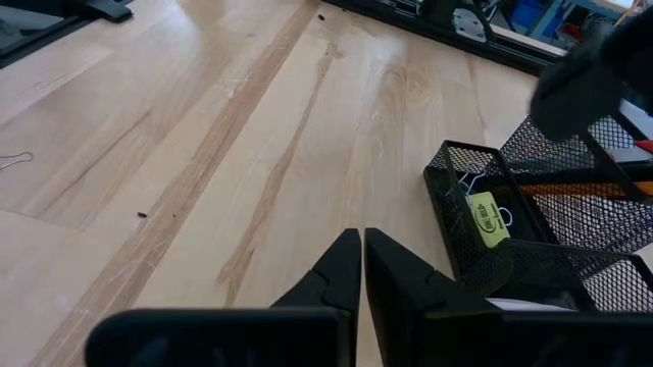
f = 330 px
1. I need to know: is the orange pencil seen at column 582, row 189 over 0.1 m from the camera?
Yes.
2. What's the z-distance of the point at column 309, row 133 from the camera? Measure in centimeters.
29.3
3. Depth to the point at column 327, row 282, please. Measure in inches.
2.7
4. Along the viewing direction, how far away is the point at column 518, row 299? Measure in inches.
8.2
